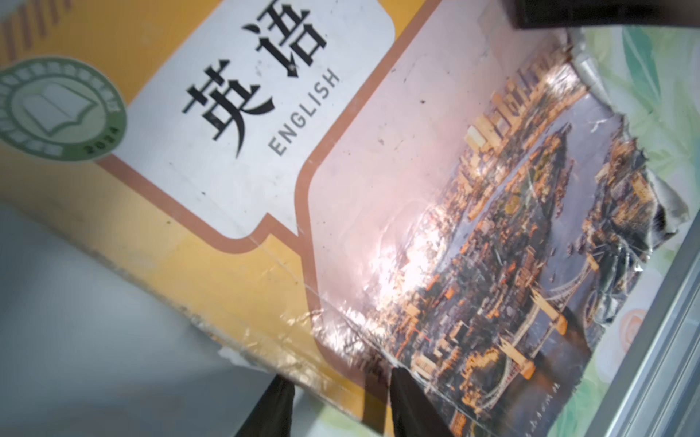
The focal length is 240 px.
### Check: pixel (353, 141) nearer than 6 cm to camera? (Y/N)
N

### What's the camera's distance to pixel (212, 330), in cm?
7.9 cm

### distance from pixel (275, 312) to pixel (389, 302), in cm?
4.4 cm

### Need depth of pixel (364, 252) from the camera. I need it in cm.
9.4 cm

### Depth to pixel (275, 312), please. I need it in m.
0.085 m

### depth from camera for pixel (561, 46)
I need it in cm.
12.1 cm

